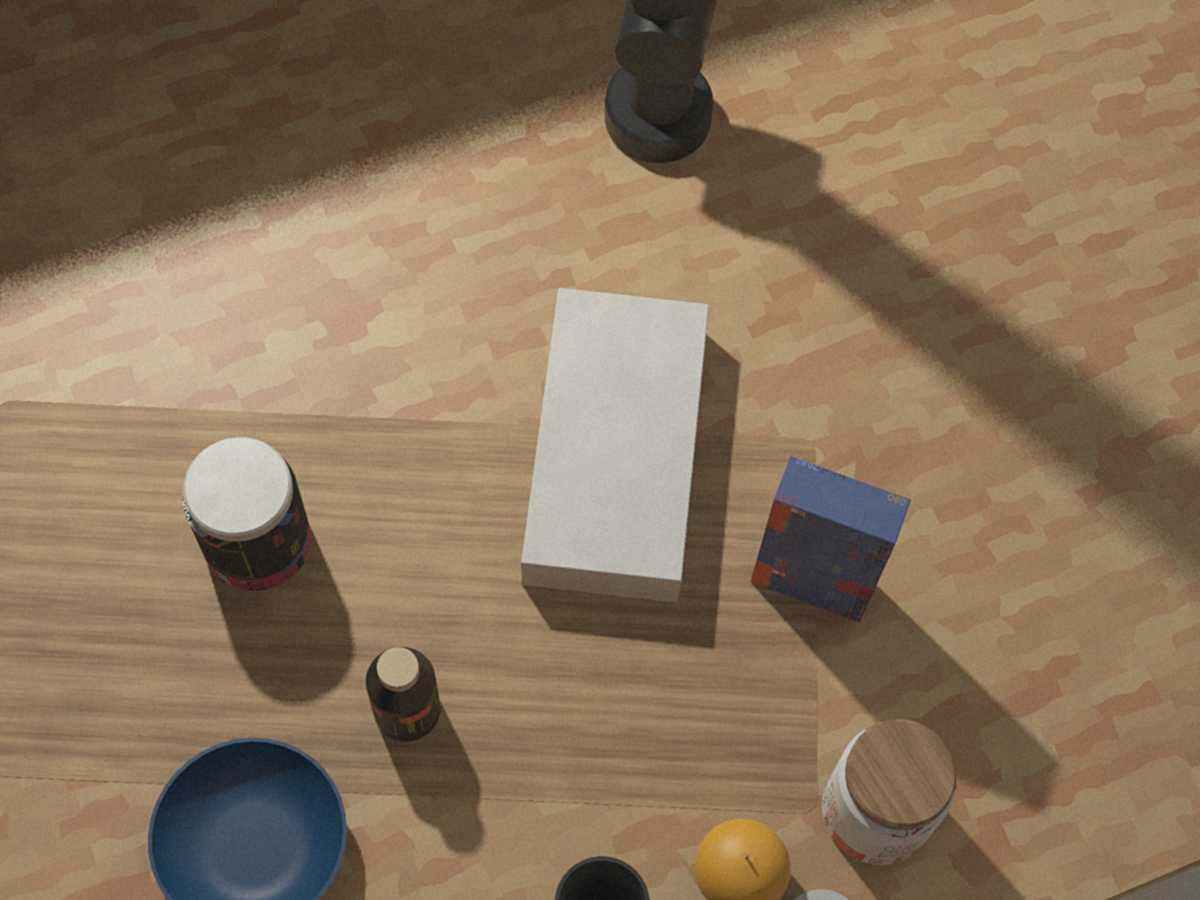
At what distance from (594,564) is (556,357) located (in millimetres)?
184

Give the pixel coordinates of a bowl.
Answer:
(247, 825)

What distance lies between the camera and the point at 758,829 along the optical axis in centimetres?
145.6

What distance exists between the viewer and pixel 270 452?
1.499 metres

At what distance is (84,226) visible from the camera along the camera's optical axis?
1.713 metres

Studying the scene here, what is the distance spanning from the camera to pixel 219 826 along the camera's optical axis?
1.499m

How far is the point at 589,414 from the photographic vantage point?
1.595 m

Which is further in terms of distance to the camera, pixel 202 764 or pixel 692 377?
pixel 692 377

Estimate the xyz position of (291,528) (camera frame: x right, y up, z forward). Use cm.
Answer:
(-23.8, -6.1, 151.1)

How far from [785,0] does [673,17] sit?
273 mm

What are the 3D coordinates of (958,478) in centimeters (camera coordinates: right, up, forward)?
(30.0, -2.4, 163.8)

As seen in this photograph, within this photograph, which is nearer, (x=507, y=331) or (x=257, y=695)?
(x=257, y=695)

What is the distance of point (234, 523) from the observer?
147.5cm

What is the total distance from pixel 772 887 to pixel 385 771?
1.028ft

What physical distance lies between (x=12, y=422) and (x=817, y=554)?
0.679m

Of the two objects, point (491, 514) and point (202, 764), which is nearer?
point (202, 764)

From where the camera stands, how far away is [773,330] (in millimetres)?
1689

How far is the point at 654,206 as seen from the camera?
173.6cm
